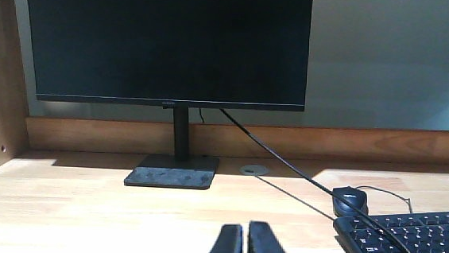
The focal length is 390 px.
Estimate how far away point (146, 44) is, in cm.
75.3
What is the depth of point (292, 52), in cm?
74.7
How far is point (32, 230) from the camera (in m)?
0.611
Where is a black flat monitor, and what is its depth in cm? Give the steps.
Pixel: (169, 39)
Edge pixels: (36, 82), (306, 82)
Size in the image = 306 - 36 = 270 px
Real size ≈ 53.1 cm
Depth = focal length * real size / size in the image = 390 * 53.1 / 270 = 76.7 cm
